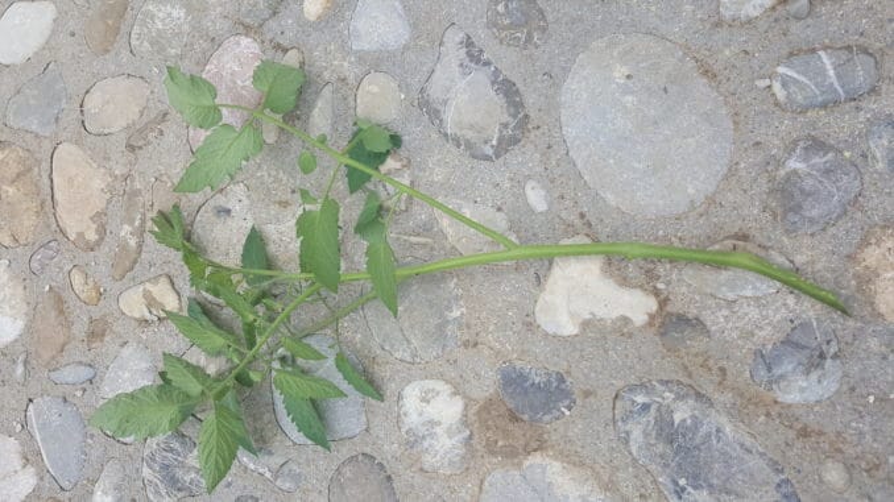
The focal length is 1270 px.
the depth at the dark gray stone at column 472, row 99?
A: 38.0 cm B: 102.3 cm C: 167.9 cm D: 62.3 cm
D
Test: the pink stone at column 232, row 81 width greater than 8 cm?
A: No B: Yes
A
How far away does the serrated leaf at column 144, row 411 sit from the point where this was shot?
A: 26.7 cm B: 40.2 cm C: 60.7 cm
C
